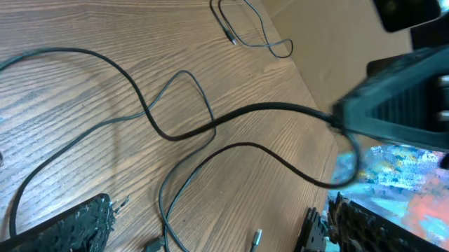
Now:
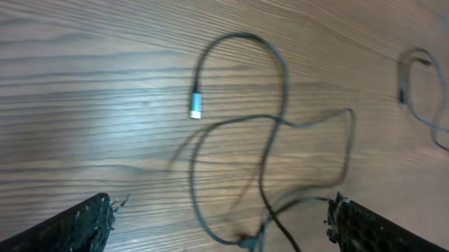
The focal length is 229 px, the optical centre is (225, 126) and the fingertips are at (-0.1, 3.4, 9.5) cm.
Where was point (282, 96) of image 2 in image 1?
[107, 96]
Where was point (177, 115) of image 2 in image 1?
out of view
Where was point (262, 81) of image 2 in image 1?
[71, 95]
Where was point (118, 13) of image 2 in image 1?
out of view
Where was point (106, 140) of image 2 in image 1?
out of view
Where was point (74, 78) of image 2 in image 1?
out of view
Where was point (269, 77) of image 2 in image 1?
[77, 87]
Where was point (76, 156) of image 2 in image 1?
out of view
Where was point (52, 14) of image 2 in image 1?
out of view
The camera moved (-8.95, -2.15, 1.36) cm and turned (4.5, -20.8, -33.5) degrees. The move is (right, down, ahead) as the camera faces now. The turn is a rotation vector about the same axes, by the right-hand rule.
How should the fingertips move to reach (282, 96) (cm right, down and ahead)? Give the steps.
Match in image 1: (107, 96)
Lens distortion: small
With the camera's turn undone = (107, 96) rotated by (-4.5, 20.8, 33.5) degrees = (222, 84)
Parallax in x = 222 - 282 = -60 px
Pixels from centre = 222 - 225 = -3 px
Depth = (focal length * move right - pixels from centre * move ahead) / parallax = (229 * (-8.95) - (-3) * 1.36) / (-60) = (-2049.55 - (-4.08)) / (-60) = -2045.47 / (-60) = 34.1 cm
Right of the camera = (x - centre x) * depth / focal length = (282 - 225) * 34.1 / 229 = 8.5 cm
Down from the camera = (y - centre y) * depth / focal length = (96 - 126) * 34.1 / 229 = -4.5 cm
Offset = (right, down, depth) - fingertips = (8.5, -4.5, 34.1) - (-0.1, 3.4, 9.5) = (8.6, -7.9, 24.6) cm
Would closing now pinch that exact spot? no
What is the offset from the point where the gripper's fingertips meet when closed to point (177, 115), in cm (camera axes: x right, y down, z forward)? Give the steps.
Match in image 1: out of view, so can't triangulate
Depth ~ 25.6 cm
Right of the camera = (x - centre x) * depth / focal length = (177 - 225) * 25.6 / 229 = -5.4 cm
Down from the camera = (y - centre y) * depth / focal length = (115 - 126) * 25.6 / 229 = -1.2 cm
Offset = (right, down, depth) - fingertips = (-5.4, -1.2, 25.6) - (-0.1, 3.4, 9.5) = (-5.3, -4.6, 16.1) cm
Would closing now pinch that exact spot? no
